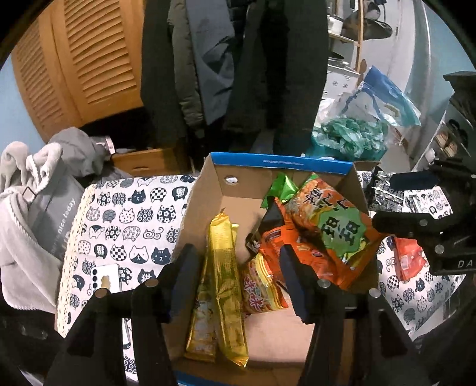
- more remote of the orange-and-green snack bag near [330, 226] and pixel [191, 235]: pixel [191, 235]
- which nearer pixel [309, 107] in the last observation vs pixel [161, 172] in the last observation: pixel [309, 107] in the last observation
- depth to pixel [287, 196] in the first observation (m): 0.275
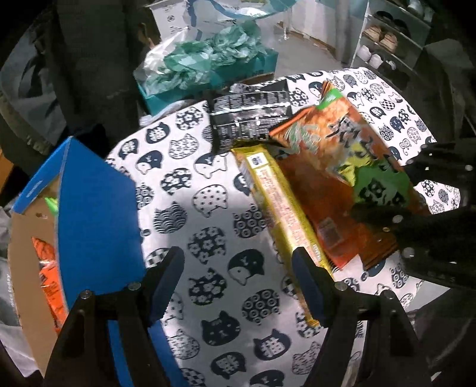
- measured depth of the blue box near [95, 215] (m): 0.117
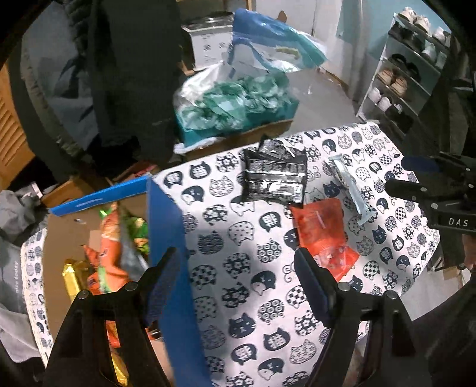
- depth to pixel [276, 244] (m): 0.279
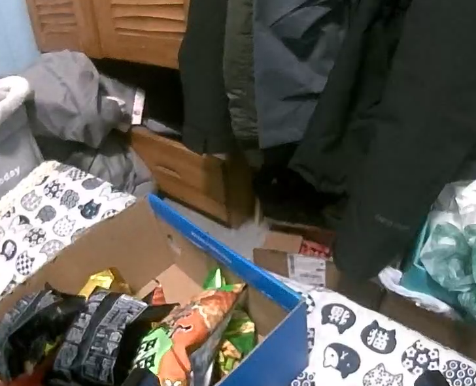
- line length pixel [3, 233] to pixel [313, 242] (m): 0.621
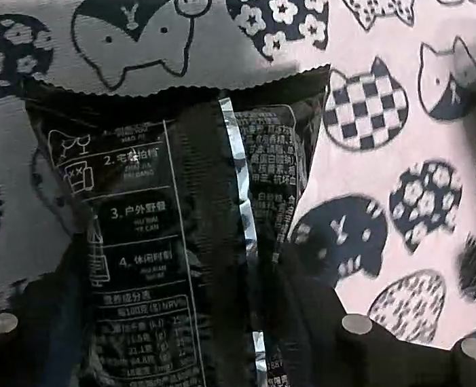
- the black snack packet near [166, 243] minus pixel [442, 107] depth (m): -0.068
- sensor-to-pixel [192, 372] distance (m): 0.096
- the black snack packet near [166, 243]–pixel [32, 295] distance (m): 0.033
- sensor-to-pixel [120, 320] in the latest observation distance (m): 0.093
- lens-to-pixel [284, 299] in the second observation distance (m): 0.167
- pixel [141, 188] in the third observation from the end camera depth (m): 0.188
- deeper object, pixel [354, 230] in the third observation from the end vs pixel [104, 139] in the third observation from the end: pixel [104, 139] in the third observation from the end
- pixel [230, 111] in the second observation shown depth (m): 0.195
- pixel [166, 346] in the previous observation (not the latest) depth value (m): 0.253
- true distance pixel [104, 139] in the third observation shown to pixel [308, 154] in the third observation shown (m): 0.549
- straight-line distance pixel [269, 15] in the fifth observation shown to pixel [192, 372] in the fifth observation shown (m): 0.118
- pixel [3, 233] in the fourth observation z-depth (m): 0.582
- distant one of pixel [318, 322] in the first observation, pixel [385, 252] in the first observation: pixel [385, 252] in the first observation
